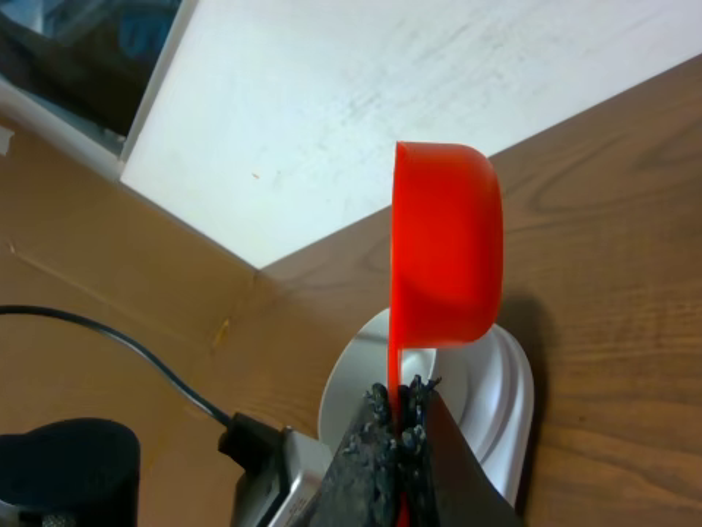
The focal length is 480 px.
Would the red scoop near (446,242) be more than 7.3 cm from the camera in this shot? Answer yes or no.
yes

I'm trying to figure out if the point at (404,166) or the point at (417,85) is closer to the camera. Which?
Between the point at (417,85) and the point at (404,166), the nearer to the camera turns out to be the point at (404,166).

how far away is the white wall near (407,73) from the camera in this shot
The white wall near (407,73) is at a depth of 50.2 cm.

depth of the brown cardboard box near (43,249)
The z-distance from the camera to the brown cardboard box near (43,249) is 93.1 cm.

